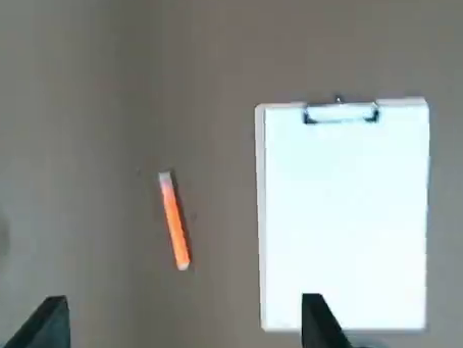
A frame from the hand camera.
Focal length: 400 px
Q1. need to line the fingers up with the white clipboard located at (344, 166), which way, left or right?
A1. right

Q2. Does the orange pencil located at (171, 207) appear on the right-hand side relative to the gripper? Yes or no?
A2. No.

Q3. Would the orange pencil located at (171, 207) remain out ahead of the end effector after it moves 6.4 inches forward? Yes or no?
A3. Yes.

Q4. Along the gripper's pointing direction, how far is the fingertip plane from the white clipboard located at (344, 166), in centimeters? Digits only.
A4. 36.3

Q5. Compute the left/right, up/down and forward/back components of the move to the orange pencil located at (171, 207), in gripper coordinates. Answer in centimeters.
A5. 4.4 to the left, 5.5 down, 37.0 forward

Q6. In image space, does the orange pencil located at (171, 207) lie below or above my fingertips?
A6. Above.

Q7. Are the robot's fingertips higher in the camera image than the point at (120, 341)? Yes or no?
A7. Yes.

